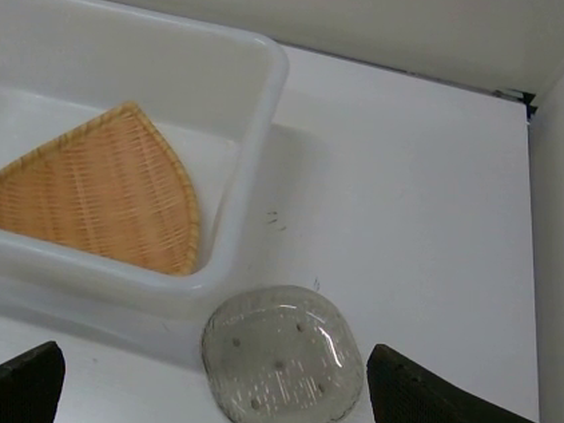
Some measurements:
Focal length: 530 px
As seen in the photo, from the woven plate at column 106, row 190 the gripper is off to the right.
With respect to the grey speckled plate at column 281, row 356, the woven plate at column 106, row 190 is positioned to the left in the frame.
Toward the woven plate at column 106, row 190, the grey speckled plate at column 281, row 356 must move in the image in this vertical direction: up.
